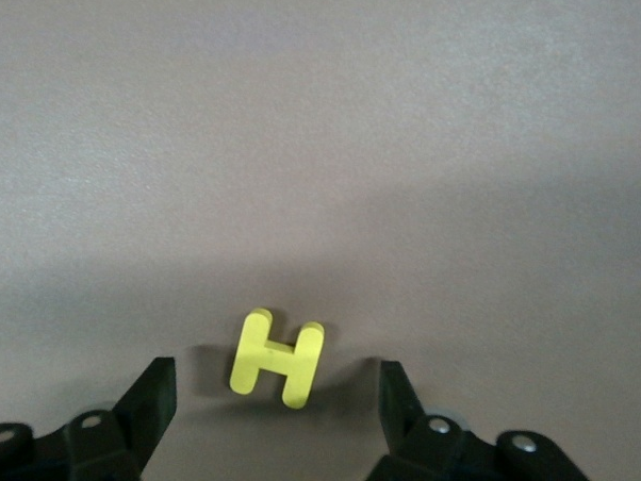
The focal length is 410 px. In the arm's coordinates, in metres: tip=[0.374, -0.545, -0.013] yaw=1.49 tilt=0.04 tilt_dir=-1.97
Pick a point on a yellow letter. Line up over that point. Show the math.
Yellow letter: at (259, 353)
Going straight down, the gripper lands at: (277, 386)
Offset right in the image ≈ -0.005 m
Offset up in the image ≈ 0.019 m
Image right, in the arm's axes = (cos(yaw), sin(yaw)) = (cos(1.49), sin(1.49)) = (0.081, 0.997)
Image up, in the arm's axes = (-sin(yaw), cos(yaw)) = (-0.997, 0.081)
Move = offset right * image right + offset up * image up = -0.005 * (0.081, 0.997) + 0.019 * (-0.997, 0.081) = (-0.019, -0.003) m
New position = tip + move = (0.374, -0.545) + (-0.019, -0.003) = (0.355, -0.548) m
Length of the move = sqrt((-0.019)^2 + (-0.003)^2) = 0.019 m
Lined up to begin with (within 0.02 m)? 0.019 < 0.02, so yes
